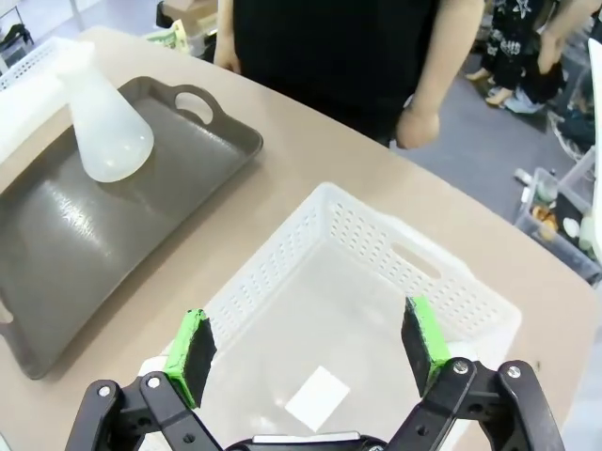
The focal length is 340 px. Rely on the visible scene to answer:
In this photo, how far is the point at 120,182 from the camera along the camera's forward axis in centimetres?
39.3

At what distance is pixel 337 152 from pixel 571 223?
135.9cm

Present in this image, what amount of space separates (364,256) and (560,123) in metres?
2.25

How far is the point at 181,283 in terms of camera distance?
33.6cm

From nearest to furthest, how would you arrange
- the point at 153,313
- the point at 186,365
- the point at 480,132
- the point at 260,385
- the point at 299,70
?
the point at 186,365 < the point at 260,385 < the point at 153,313 < the point at 299,70 < the point at 480,132

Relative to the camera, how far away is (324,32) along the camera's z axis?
1.382ft

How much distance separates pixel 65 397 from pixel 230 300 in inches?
8.94

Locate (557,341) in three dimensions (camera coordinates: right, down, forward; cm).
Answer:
(29.3, 12.3, 30.0)

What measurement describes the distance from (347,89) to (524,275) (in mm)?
366

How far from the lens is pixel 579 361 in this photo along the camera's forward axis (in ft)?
0.94

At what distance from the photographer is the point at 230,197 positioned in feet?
1.27

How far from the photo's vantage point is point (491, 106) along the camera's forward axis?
5.697ft

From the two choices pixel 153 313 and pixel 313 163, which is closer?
pixel 153 313

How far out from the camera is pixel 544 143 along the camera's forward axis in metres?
1.62

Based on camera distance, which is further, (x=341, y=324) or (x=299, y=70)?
(x=299, y=70)

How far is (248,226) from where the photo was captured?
36.9 cm

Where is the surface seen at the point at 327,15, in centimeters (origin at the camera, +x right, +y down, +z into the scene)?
(3.5, -29.8, 39.8)

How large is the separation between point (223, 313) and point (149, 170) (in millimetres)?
236

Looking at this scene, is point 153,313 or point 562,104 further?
point 562,104

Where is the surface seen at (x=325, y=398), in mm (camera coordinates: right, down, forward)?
(22, 148, 282)

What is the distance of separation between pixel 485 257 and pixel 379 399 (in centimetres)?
19.9

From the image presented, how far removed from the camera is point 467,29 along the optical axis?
377 mm

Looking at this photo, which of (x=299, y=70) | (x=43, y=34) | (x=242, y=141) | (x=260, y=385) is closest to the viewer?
(x=260, y=385)
